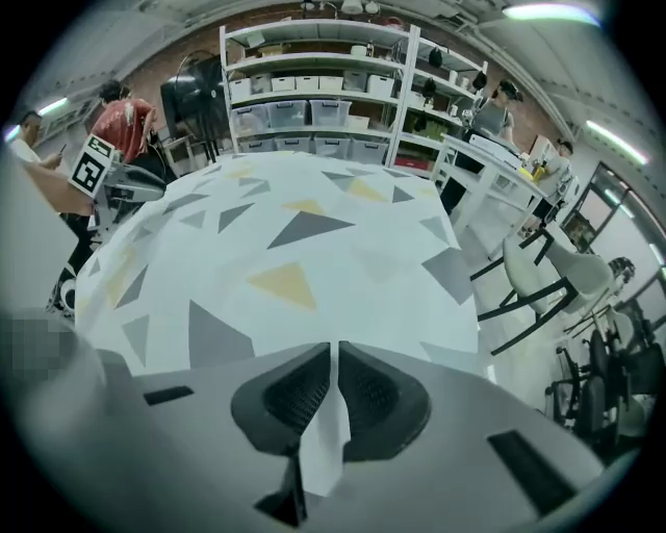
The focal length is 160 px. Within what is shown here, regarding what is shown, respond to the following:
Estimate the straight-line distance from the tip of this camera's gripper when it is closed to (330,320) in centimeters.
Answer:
2.2

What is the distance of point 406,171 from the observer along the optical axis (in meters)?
1.906

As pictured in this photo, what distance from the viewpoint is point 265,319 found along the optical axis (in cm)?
12.3

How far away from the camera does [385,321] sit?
0.419ft

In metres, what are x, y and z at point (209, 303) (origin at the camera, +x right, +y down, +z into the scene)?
(-0.119, 0.034, 0.125)

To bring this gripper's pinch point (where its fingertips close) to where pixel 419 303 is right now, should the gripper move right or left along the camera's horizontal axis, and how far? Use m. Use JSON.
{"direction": "right", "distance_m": 0.088}

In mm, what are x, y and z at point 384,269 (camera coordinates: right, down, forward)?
(52, 2, 161)

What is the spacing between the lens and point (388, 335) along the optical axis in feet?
0.393

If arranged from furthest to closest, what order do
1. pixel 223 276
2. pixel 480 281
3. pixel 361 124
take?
pixel 361 124 > pixel 480 281 > pixel 223 276

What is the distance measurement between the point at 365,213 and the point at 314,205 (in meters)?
0.077

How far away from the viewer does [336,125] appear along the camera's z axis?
144.3 centimetres

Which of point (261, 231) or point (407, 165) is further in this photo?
point (407, 165)

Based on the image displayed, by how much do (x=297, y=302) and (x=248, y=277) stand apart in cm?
5.9

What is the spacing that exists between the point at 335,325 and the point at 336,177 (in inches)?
11.19

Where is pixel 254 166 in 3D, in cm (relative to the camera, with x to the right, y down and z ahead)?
(-20.7, -26.1, 33.9)

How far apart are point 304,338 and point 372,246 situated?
123 mm

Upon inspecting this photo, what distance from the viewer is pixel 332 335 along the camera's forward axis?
120 millimetres

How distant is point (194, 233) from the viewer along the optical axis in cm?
18.2

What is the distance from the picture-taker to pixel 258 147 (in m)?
1.542

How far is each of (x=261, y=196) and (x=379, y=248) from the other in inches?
8.38

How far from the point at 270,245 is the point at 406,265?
156 millimetres

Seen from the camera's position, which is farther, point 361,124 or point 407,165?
point 407,165

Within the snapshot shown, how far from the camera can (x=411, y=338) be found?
0.387 feet

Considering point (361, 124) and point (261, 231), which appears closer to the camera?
point (261, 231)

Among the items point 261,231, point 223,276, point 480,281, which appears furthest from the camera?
point 480,281

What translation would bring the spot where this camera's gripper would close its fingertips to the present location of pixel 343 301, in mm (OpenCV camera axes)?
(15, -23, 31)
